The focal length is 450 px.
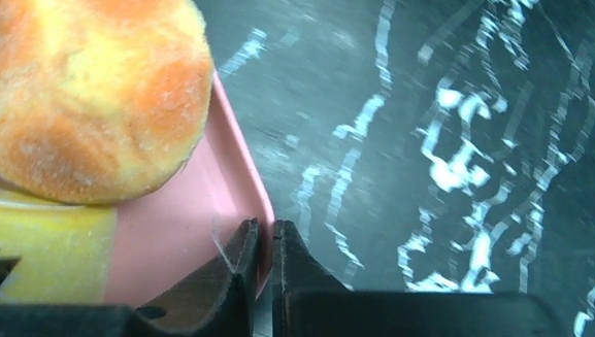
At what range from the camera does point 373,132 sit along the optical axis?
6.64 inches

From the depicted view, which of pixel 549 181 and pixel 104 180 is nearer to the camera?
pixel 104 180

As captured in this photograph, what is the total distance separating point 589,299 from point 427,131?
111 mm

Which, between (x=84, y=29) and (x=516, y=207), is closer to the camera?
(x=84, y=29)

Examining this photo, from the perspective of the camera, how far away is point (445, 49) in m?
0.18

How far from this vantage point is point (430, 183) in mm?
176

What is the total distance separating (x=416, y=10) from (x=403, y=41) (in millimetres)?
13

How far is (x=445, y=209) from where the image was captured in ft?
0.58

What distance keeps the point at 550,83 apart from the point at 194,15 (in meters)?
0.15

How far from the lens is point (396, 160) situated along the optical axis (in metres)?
0.17

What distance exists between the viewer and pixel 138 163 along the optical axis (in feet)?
0.39

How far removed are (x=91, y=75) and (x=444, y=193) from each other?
0.436 feet

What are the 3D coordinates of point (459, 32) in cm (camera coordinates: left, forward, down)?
(-6.4, 17.7, -5.3)

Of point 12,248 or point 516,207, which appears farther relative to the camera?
point 516,207

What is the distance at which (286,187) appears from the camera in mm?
160

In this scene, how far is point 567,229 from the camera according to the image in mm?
195

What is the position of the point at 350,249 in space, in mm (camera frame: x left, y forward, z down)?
(-20, 167, 31)

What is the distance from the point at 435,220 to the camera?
0.18 metres

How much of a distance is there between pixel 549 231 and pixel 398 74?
96mm

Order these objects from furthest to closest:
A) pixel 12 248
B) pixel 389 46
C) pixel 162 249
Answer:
pixel 389 46
pixel 162 249
pixel 12 248

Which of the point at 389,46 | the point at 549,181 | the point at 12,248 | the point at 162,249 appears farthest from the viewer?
the point at 549,181

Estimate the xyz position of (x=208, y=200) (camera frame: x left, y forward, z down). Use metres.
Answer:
(0.030, 0.153, 0.011)

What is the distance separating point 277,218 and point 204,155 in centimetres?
3.4
